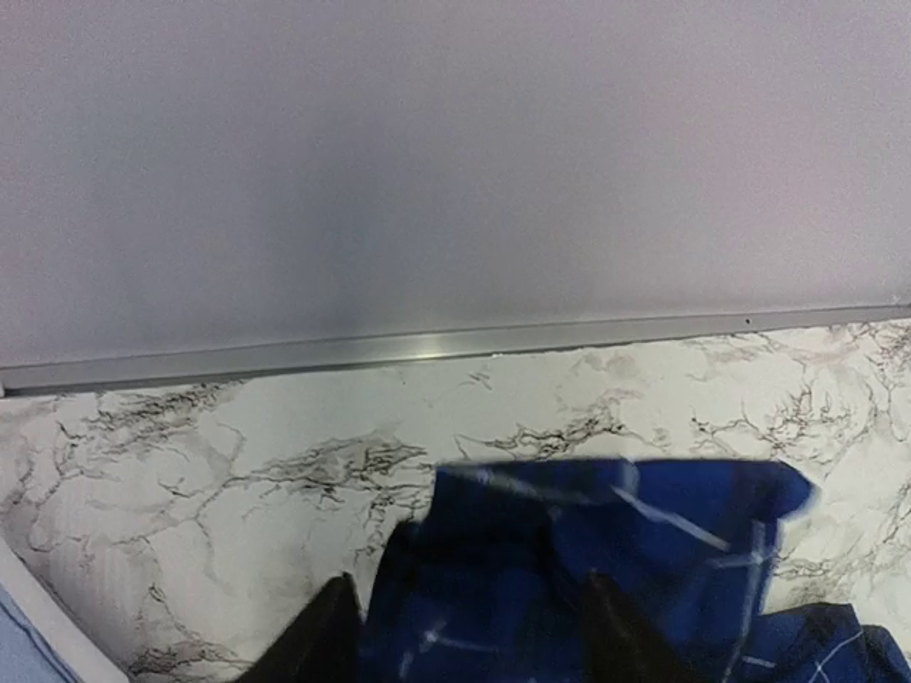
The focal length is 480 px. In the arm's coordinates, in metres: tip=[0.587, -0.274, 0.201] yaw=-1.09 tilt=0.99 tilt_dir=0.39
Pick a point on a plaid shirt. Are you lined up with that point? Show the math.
Plaid shirt: pixel (478, 582)
Spot straight below the gripper: (429, 612)
Gap right in the image ~ 0.027 m
Gap up in the image ~ 0.017 m
Image right, in the arm's axes = (cos(yaw), sin(yaw)) = (cos(-1.09), sin(-1.09)) = (0.462, -0.887)
Image up, in the arm's axes = (-sin(yaw), cos(yaw)) = (0.887, 0.462)
Move = gap right * image right + gap up * image up = 0.027 * (0.462, -0.887) + 0.017 * (0.887, 0.462) = (0.028, -0.016) m
Goal = tip + move = (0.587, -0.274) + (0.028, -0.016) = (0.615, -0.290) m
Distance to move = sqrt(0.028**2 + (-0.016)**2) = 0.032 m
Lined up (within 0.02 m)? 0.032 >= 0.02, so no
